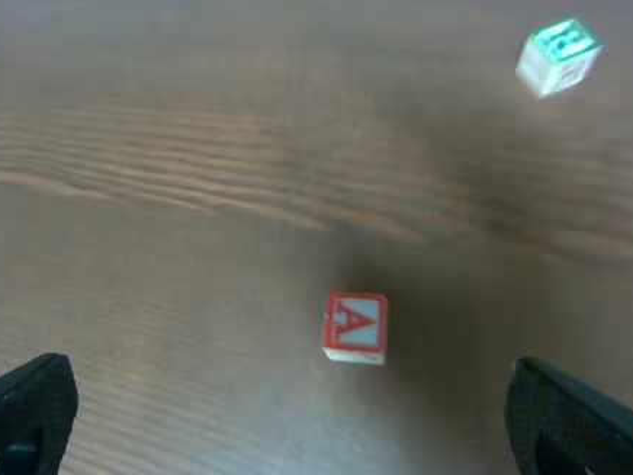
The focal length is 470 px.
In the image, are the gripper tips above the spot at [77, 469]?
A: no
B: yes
B: yes
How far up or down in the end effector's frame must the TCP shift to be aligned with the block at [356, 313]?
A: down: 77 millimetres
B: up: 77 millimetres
A: down: 77 millimetres
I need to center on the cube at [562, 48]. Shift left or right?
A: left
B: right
B: right
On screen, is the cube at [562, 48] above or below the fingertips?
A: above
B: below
A: above
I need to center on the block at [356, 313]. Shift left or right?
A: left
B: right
B: right
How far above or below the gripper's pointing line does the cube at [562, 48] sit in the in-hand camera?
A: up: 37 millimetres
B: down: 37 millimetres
A: up: 37 millimetres
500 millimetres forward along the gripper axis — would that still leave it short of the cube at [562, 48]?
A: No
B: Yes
A: No
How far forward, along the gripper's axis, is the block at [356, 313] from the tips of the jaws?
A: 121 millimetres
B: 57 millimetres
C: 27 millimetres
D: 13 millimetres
A: 121 millimetres
